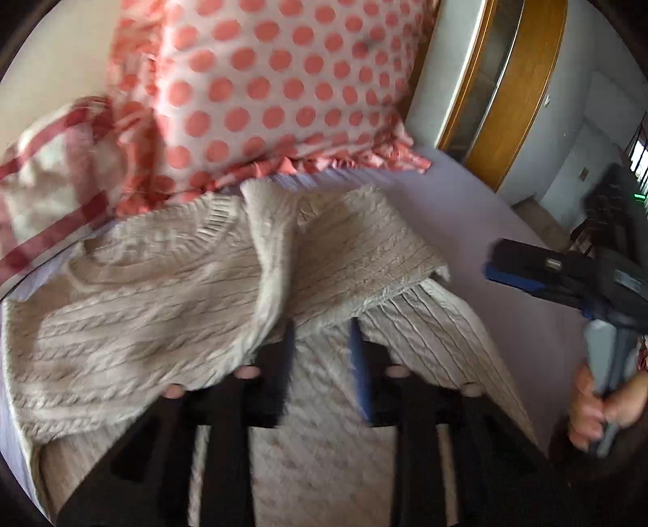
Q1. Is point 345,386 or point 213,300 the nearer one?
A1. That's point 345,386.

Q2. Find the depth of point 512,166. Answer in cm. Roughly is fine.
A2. It's about 109 cm away.

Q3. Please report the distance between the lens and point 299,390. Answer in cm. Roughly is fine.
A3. About 15 cm from the camera.

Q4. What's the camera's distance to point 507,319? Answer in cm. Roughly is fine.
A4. Looks like 23 cm.

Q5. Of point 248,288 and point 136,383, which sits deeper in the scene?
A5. Point 248,288, I'd say.

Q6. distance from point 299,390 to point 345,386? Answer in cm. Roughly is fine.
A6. 3 cm

